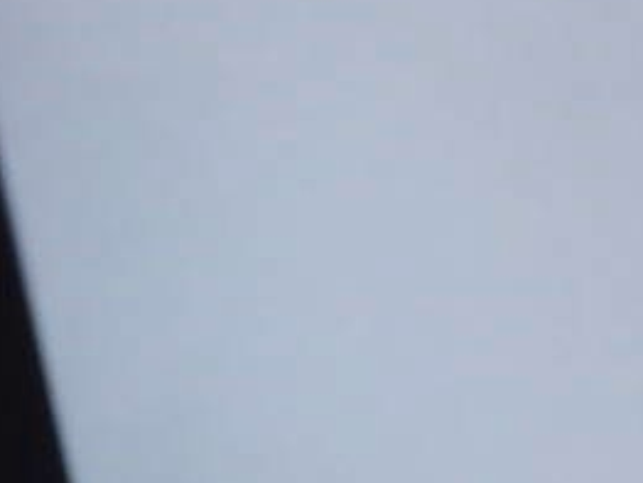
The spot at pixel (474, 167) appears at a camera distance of 90 millimetres.
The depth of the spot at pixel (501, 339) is 96 millimetres.
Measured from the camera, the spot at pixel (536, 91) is 89 millimetres away.
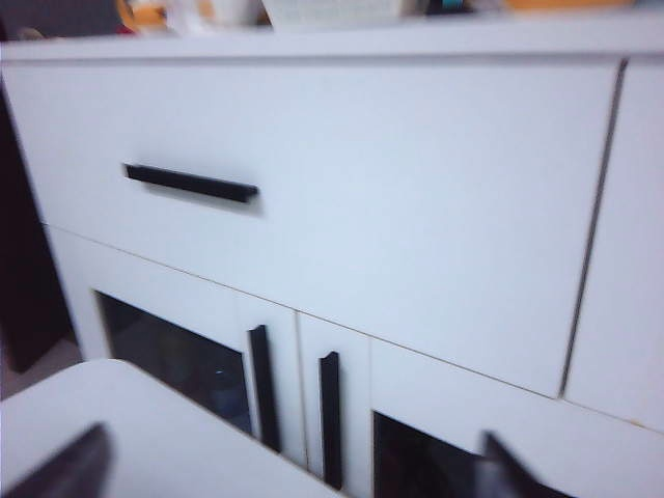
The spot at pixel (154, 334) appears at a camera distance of 549 millimetres.
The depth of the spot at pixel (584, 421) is 279 millimetres.
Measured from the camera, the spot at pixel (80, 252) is 573 millimetres away.
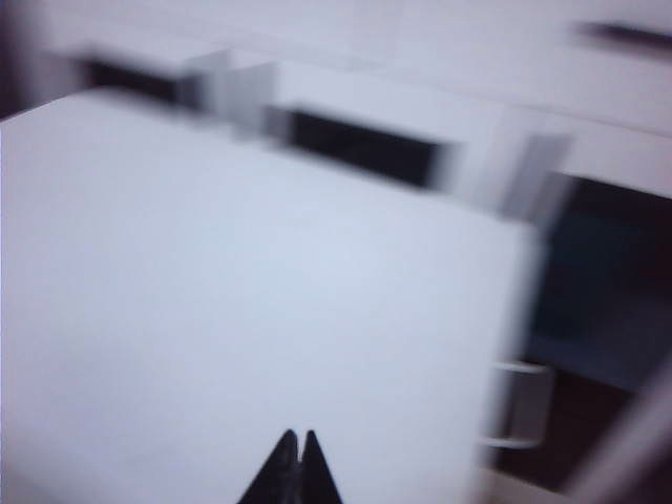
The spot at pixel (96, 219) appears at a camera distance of 521 millimetres.
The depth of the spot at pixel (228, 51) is 656 millimetres.
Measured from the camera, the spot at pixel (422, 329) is 435 millimetres away.
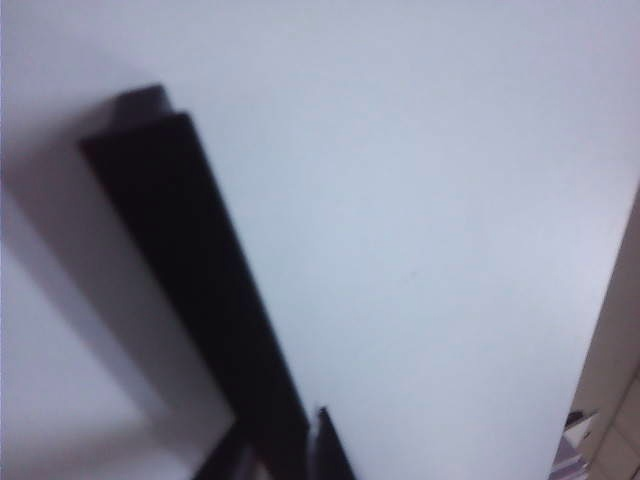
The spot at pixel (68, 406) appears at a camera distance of 93 millimetres.
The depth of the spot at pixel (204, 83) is 72 millimetres.
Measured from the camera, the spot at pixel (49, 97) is 65 millimetres away.
